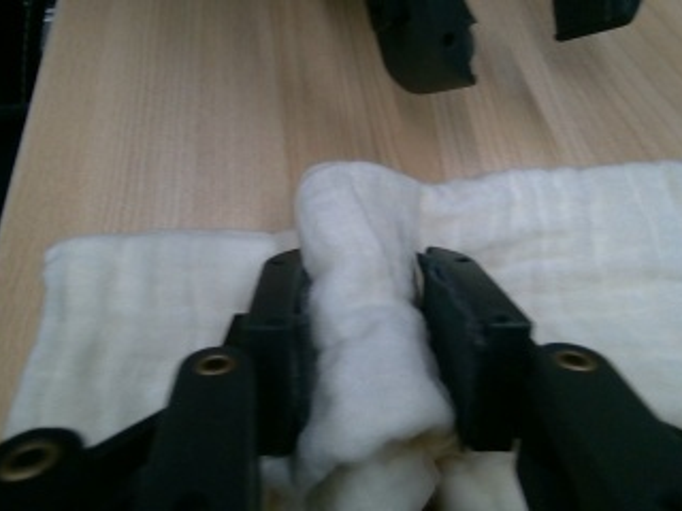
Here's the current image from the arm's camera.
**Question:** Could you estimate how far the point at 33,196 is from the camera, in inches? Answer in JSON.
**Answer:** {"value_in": 5.1}

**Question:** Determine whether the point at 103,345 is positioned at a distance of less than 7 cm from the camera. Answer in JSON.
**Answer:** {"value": false}

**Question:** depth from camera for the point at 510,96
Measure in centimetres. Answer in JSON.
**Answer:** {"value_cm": 14.8}

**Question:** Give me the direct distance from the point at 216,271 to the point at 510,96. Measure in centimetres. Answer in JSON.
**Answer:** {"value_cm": 10.9}

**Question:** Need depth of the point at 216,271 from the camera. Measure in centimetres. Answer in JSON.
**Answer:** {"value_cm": 9.9}

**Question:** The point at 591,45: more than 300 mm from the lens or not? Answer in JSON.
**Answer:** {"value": false}

